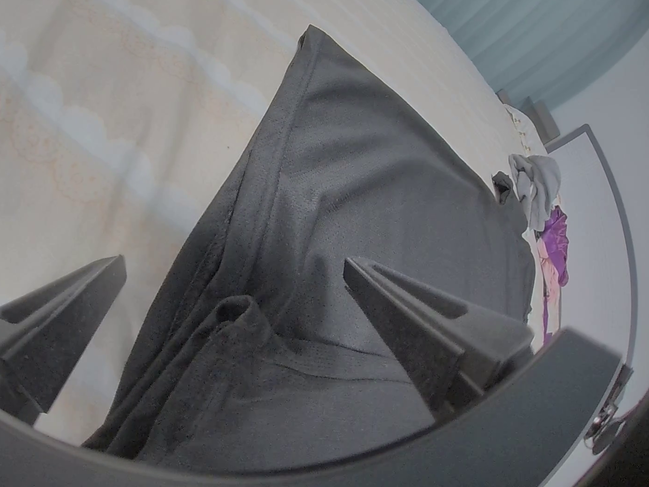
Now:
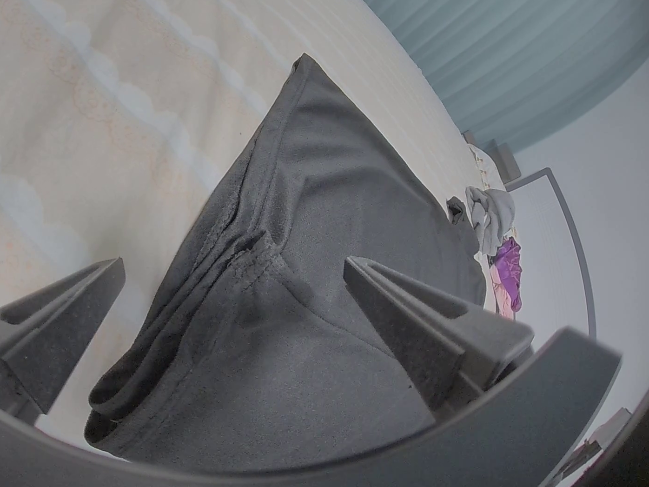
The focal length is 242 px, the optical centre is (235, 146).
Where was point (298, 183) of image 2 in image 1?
[310, 202]
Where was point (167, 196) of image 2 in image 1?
[127, 249]
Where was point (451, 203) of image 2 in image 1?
[497, 179]
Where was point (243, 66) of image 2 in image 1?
[230, 54]
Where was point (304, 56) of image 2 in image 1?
[311, 28]
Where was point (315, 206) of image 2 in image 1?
[336, 227]
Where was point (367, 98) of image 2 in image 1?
[393, 70]
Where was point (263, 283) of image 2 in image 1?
[265, 343]
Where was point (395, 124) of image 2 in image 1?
[429, 96]
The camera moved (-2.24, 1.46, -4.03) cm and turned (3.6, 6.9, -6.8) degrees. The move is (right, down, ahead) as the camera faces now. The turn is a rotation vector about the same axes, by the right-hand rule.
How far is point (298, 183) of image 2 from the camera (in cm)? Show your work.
Match in image 1: (310, 202)
Lens distortion: small
Corrected for the turn = (310, 202) rotated by (-3.6, -6.9, 6.8) degrees = (272, 223)
Shift in y = 223 − 183 = 40 px
Pixels from centre = 223 − 146 = 77 px
Depth = (focal length × move down − pixels from centre × move ahead) ÷ shift = (242 × 1.46 − 77 × (-4.03)) ÷ 40 = (353.32 − (-310.31)) ÷ 40 = 663.63 ÷ 40 = 16.6 cm
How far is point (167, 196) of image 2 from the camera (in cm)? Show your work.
Match in image 1: (127, 249)
Lens distortion: too large to triangulate
Estimated depth ≈ 11.7 cm
